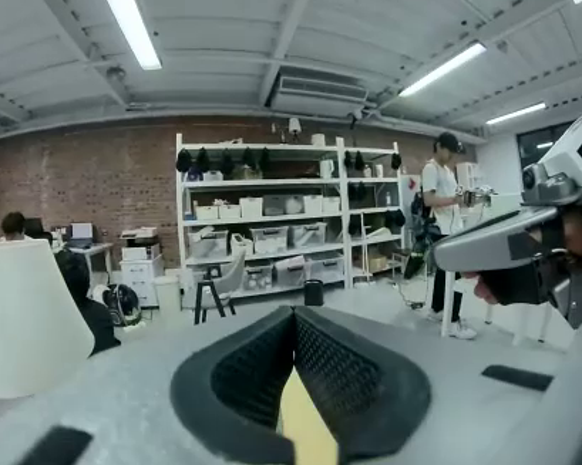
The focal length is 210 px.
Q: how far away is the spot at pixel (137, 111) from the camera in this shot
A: 2.34 meters
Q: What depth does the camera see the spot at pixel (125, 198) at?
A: 2.49 meters
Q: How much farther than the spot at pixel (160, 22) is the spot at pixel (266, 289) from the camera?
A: 1.28 meters
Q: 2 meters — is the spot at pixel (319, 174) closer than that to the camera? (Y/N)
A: N
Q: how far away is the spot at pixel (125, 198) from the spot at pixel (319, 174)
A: 2.79 meters
